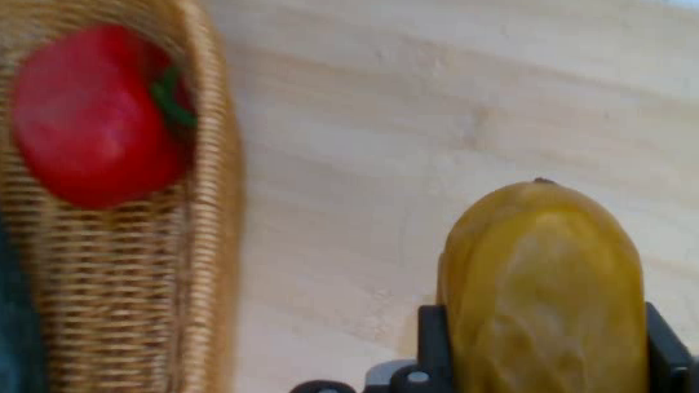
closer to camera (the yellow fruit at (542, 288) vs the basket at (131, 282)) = yellow fruit
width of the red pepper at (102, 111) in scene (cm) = 7
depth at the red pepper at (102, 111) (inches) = 12
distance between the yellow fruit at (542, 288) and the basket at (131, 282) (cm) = 25
